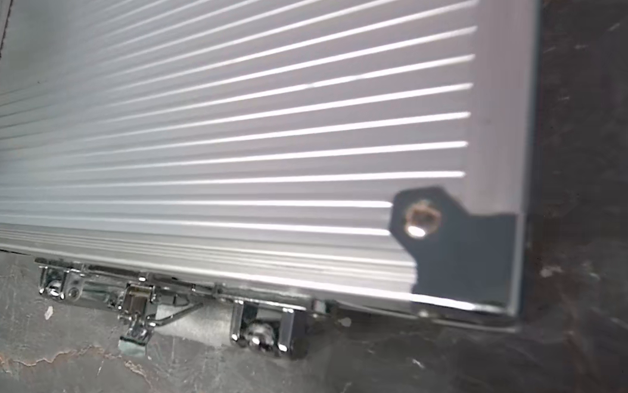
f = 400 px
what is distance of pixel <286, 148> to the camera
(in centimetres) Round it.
9 cm.

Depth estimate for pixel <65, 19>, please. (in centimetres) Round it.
15 cm.

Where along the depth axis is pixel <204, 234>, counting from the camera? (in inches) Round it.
4 in.

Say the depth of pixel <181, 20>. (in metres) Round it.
0.12 m.

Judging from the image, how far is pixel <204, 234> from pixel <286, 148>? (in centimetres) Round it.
3 cm.

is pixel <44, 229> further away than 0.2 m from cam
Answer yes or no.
No.

